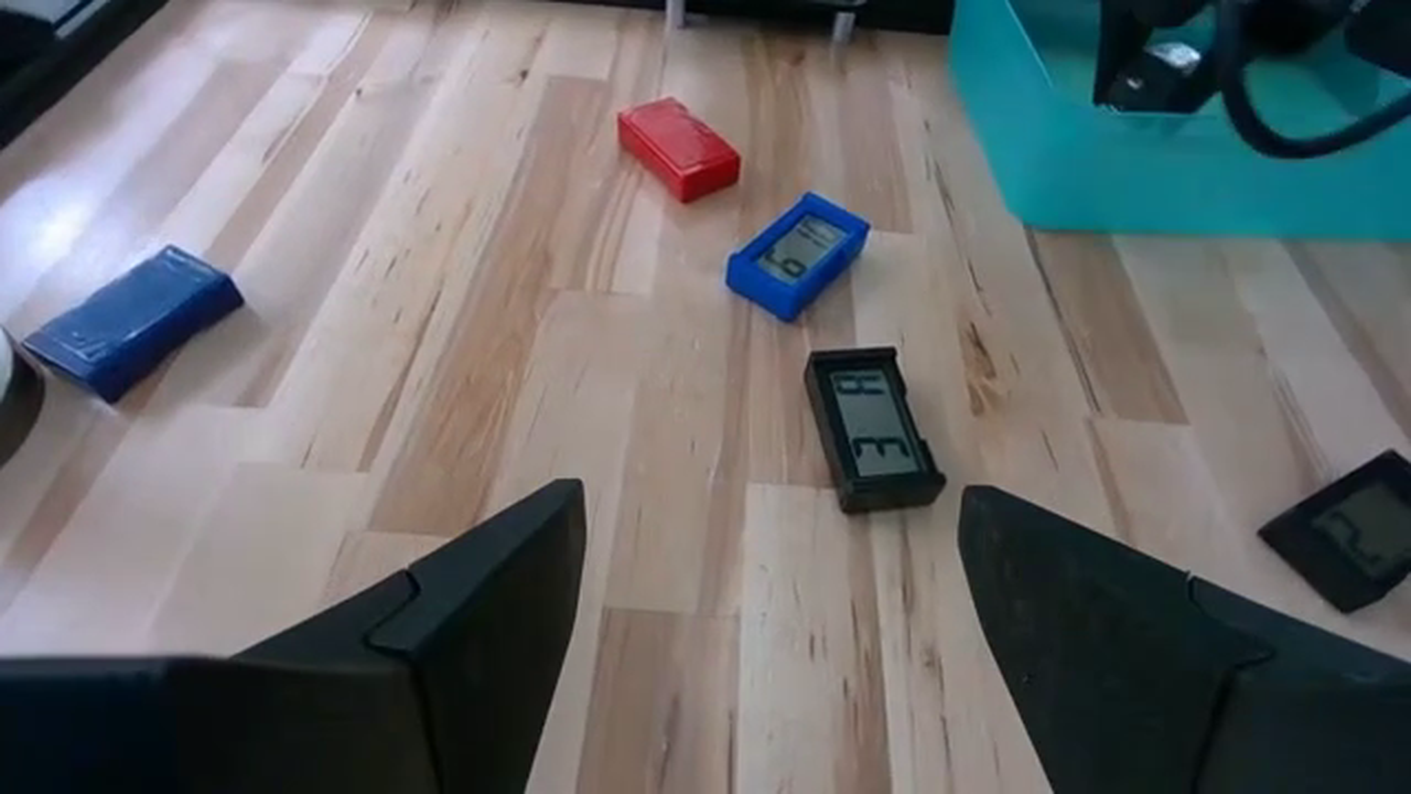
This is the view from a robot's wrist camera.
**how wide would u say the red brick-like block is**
3.7 centimetres

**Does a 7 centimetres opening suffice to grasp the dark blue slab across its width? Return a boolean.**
true

